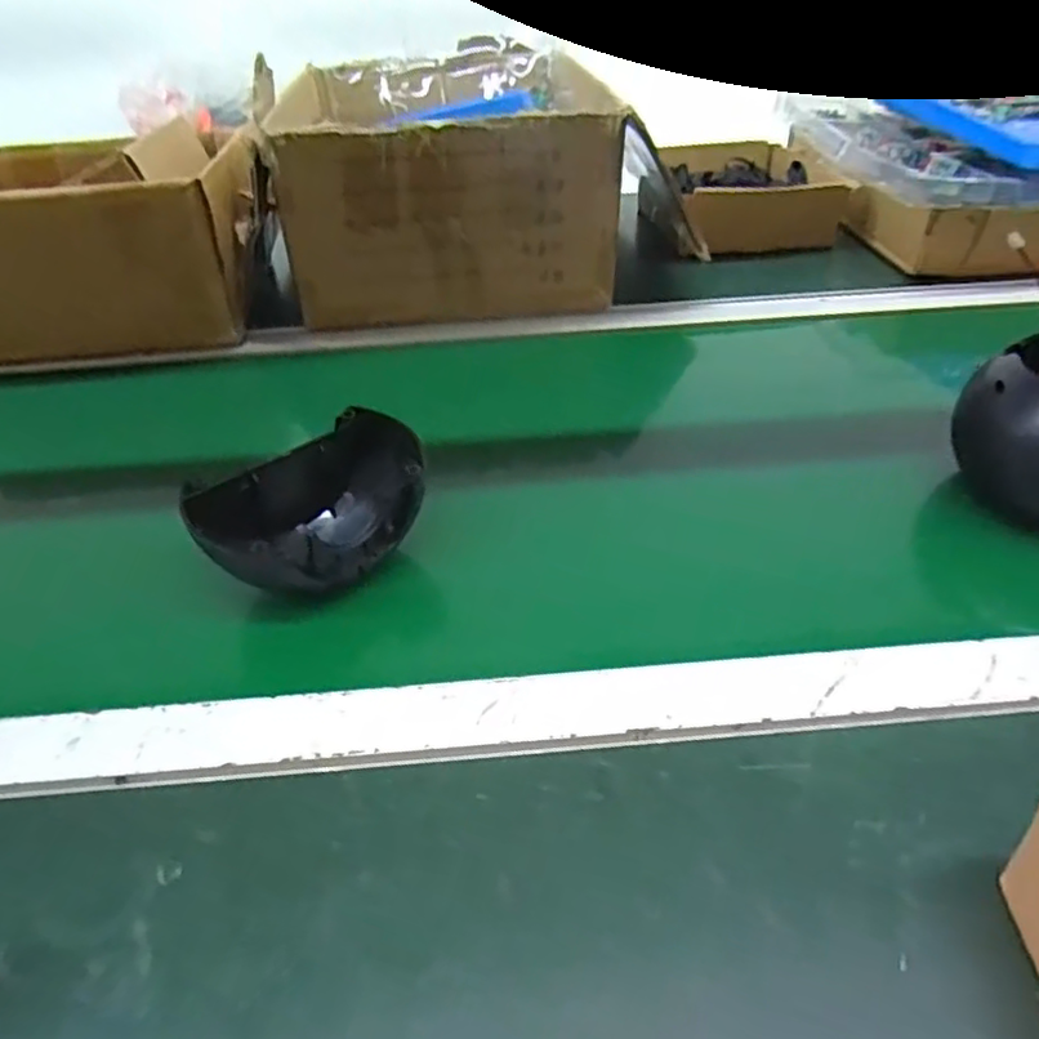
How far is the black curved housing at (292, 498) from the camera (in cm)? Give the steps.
Edges: (199, 549), (420, 444)
True span ~ 14.4 cm
Apparent span = sqrt((420 - 199)**2 + (549 - 444)**2) = 245 px
Focal length ~ 790 px
Distance = focal length * true span / apparent span = 790 * 14.4 / 245 = 46.4 cm
